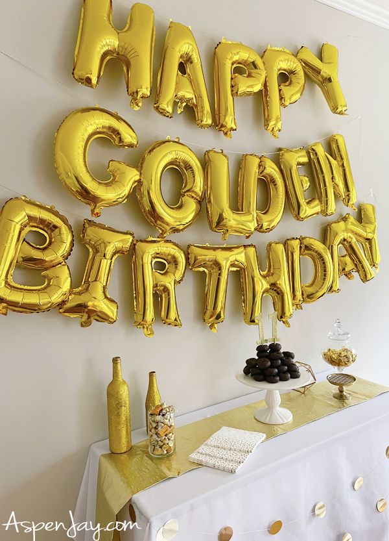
> Let me know whether the gold foil letter balloon located at (77, 158) exceeds 70 centimetres in width.
no
> Any idea how wide the white cake stand located at (274, 396) is? Write numbers in words.
twenty-five centimetres
> How far back from the lens is the gold foil letter balloon located at (77, 158)? Write numbers in words.
one hundred sixty-six centimetres
